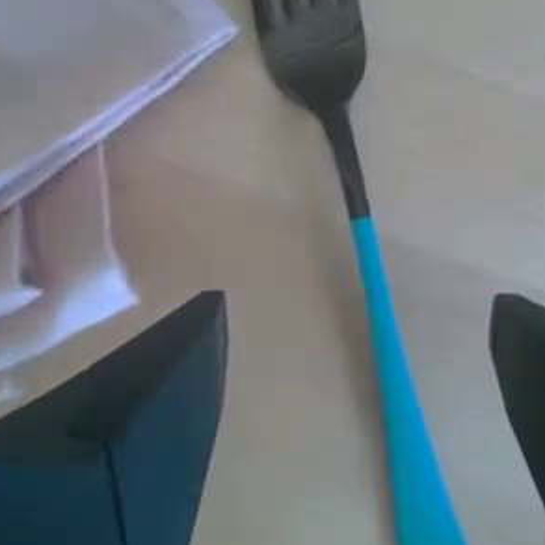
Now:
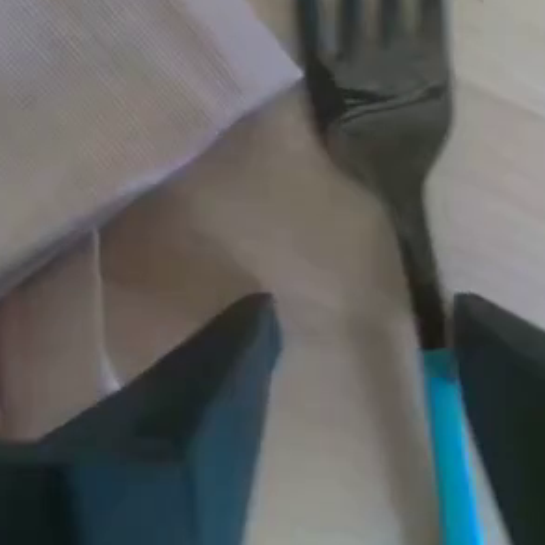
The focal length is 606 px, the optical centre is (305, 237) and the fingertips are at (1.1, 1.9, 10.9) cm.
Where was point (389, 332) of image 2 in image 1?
[328, 211]
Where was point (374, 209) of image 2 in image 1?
[314, 127]
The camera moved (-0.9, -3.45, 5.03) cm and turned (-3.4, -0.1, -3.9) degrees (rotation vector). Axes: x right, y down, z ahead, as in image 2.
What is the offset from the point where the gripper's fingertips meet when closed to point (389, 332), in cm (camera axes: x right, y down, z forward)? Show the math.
Same point in image 1: (328, 211)
Lens distortion: small
Corrected for the turn = (328, 211) rotated by (3.4, 0.1, 3.9) degrees = (332, 177)
Parallax in y = 177 − 332 = -155 px
Pixels from centre = 177 − 237 = -60 px
Depth = (focal length × move down − pixels from centre × move ahead) / parallax = (606 × (-3.45) − (-60) × 5.03) / (-155) = (-2090.7 − (-301.8)) / (-155) = -1788.9 / (-155) = 11.5 cm
Right of the camera = (x − centre x) × depth / focal length = (389 − 305) × 11.5 / 606 = 1.6 cm
Down from the camera = (y − centre y) × depth / focal length = (332 − 237) × 11.5 / 606 = 1.8 cm
From the fingertips = (right, down, depth) − fingertips = (1.6, 1.8, 11.5) − (1.1, 1.9, 10.9) = (0.5, -0.1, 0.6) cm
Would closing now pinch that exact spot? maybe
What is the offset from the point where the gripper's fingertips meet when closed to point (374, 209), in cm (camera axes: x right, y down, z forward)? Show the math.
Same point in image 1: (314, 127)
Lens distortion: small
Corrected for the turn = (314, 127) rotated by (3.4, 0.1, 3.9) degrees = (324, 90)
Parallax in y = 90 − 209 = -119 px
Pixels from centre = 90 − 237 = -147 px
Depth = (focal length × move down − pixels from centre × move ahead) / parallax = (606 × (-3.45) − (-147) × 5.03) / (-119) = (-2090.7 − (-739.41)) / (-119) = -1351.29 / (-119) = 11.4 cm
Right of the camera = (x − centre x) × depth / focal length = (374 − 305) × 11.4 / 606 = 1.3 cm
Down from the camera = (y − centre y) × depth / focal length = (209 − 237) × 11.4 / 606 = -0.5 cm
From the fingertips = (right, down, depth) − fingertips = (1.3, -0.5, 11.4) − (1.1, 1.9, 10.9) = (0.2, -2.4, 0.5) cm
Would closing now pinch that exact spot? no
